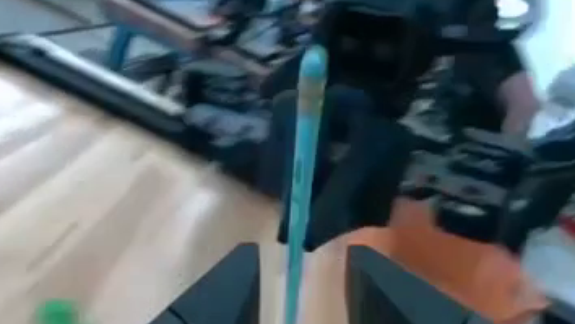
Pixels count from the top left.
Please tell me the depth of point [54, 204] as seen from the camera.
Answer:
I'd estimate 41.6 cm.
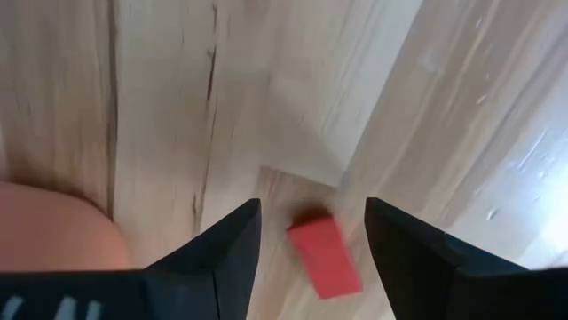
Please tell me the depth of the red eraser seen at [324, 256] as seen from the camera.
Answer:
I'd estimate 12.3 cm.
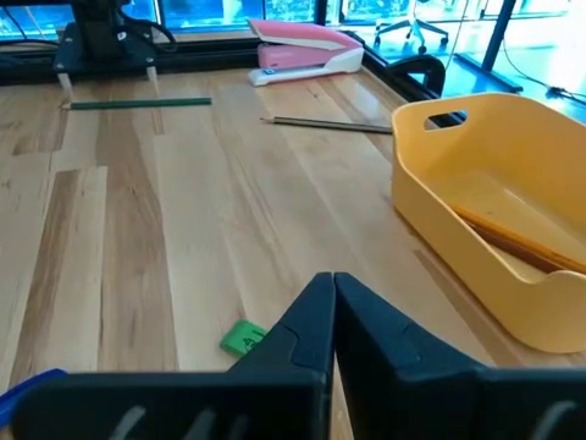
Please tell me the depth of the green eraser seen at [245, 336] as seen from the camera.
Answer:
I'd estimate 23.7 cm.
